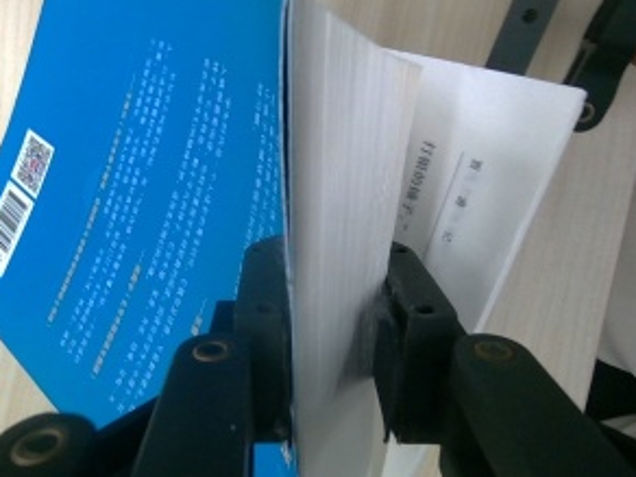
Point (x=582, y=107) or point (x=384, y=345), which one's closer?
point (x=384, y=345)
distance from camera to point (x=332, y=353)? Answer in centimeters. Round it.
9
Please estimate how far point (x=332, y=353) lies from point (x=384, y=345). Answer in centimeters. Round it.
1
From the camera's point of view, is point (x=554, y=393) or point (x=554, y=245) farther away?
point (x=554, y=245)
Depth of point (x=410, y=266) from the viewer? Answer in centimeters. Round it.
10
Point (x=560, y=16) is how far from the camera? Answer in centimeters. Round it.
25
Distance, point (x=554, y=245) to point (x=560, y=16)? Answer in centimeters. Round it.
12
